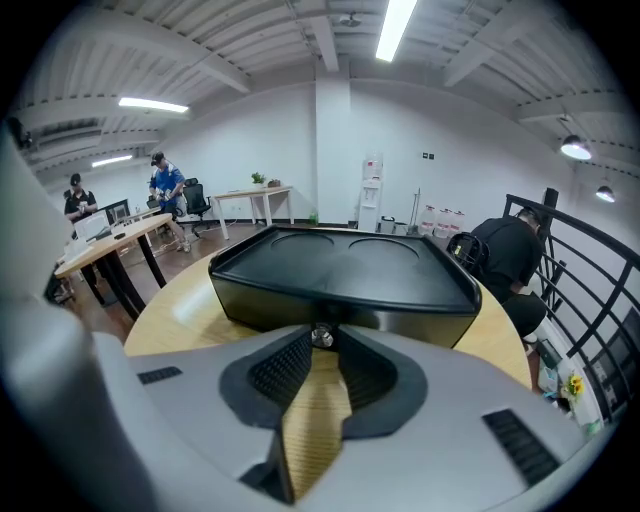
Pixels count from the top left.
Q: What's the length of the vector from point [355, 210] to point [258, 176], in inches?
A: roughly 69.8 inches
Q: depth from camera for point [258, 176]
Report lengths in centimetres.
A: roughly 226.9 centimetres
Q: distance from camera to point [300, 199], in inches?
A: roughly 108.6 inches
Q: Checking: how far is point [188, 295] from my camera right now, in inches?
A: roughly 7.6 inches
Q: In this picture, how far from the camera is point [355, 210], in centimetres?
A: roughly 259.4 centimetres
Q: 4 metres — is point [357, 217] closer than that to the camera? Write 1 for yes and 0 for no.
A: 1
